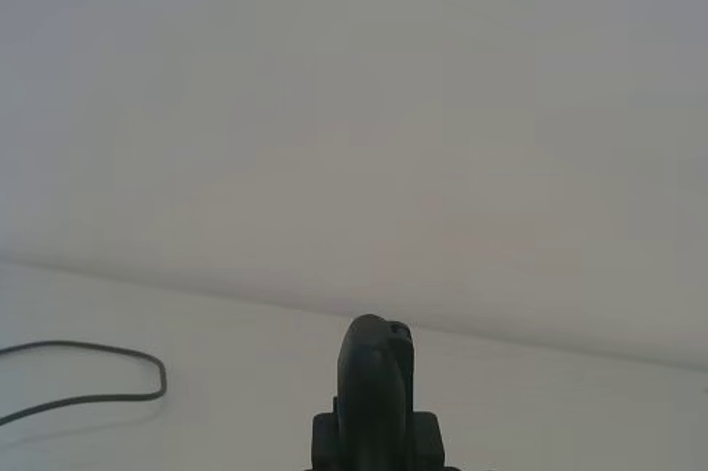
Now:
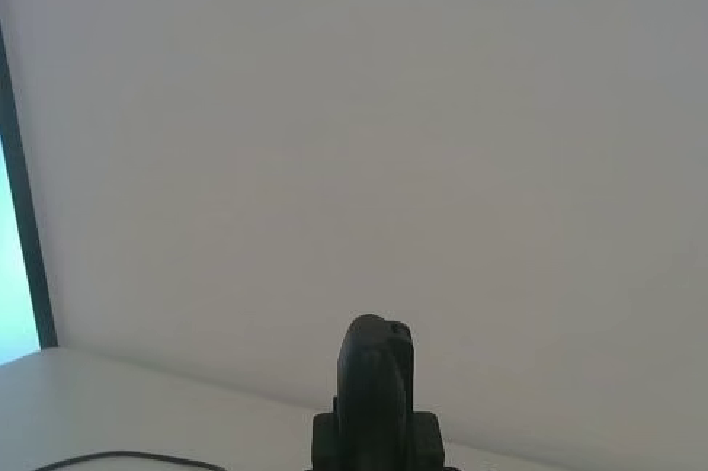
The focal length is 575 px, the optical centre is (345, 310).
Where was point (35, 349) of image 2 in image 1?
out of view
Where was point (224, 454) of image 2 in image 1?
[156, 343]
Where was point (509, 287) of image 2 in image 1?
[430, 171]
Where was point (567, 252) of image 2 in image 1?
[483, 133]
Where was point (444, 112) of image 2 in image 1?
out of view
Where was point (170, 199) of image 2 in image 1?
[85, 91]
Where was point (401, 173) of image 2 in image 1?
[325, 57]
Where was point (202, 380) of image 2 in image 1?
[130, 283]
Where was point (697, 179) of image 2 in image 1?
[600, 58]
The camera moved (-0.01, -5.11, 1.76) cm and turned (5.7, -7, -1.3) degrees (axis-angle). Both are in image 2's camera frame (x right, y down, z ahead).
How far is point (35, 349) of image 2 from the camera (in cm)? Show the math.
In image 1: out of view, so can't triangulate
Depth ≈ 77.5 cm
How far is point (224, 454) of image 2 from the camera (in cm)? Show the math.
In image 1: (156, 343)
Lens distortion: small
Corrected for the turn = (156, 343) rotated by (-5.7, 7, 1.3) degrees = (228, 396)
Parallax in y = 396 - 454 = -58 px
Pixels from centre = 396 - 310 = 86 px
Depth = (focal length * move down - pixels from centre * move ahead) / parallax = (575 * (-5.11) - 86 * 1.76) / (-58) = (-2938.25 - 151.36) / (-58) = -3089.61 / (-58) = 53.3 cm
